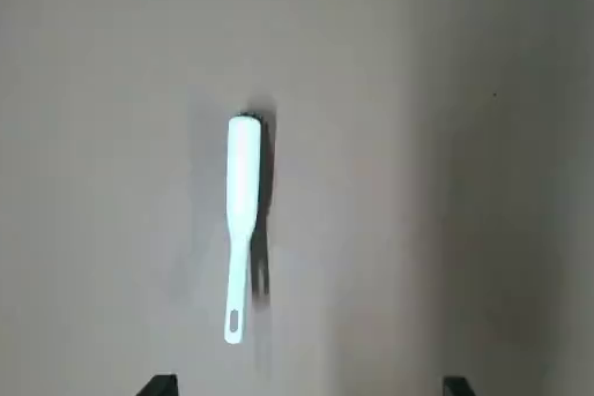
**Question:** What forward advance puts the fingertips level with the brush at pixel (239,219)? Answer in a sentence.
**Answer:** The axial distance from the jaws to the brush at pixel (239,219) is 0.411 m.

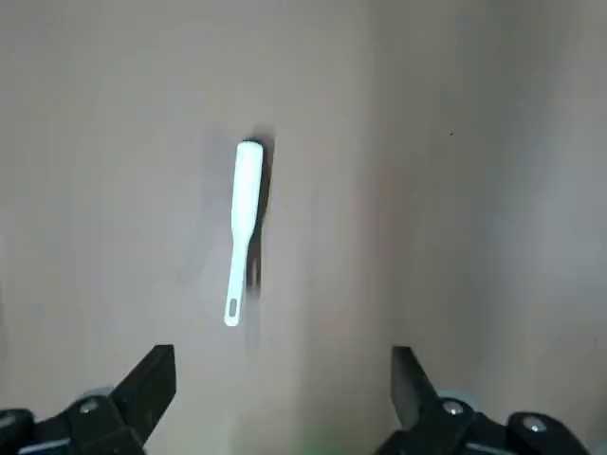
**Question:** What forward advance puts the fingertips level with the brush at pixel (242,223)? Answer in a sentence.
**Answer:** The axial distance from the jaws to the brush at pixel (242,223) is 0.415 m.

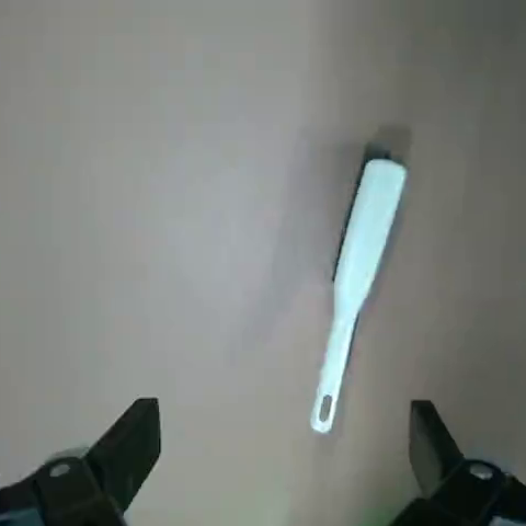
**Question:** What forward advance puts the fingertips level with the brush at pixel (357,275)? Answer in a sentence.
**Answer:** The axial distance from the jaws to the brush at pixel (357,275) is 0.289 m.

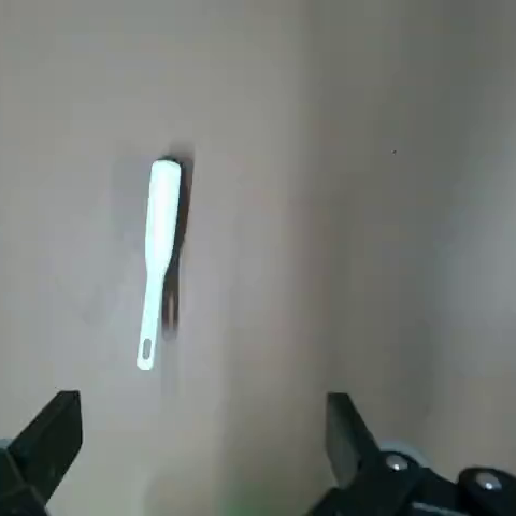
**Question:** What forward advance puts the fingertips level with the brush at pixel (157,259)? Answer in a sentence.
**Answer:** The axial distance from the jaws to the brush at pixel (157,259) is 0.414 m.

